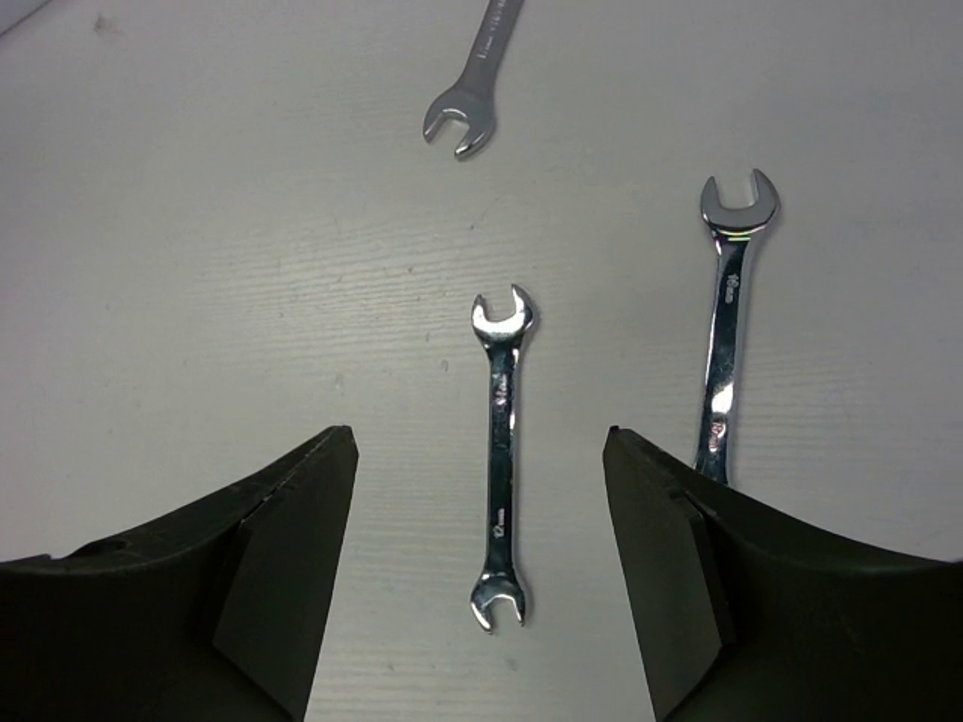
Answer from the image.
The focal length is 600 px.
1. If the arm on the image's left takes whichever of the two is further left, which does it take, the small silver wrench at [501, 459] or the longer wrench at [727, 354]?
the small silver wrench
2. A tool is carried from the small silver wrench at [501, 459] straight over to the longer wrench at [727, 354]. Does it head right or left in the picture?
right
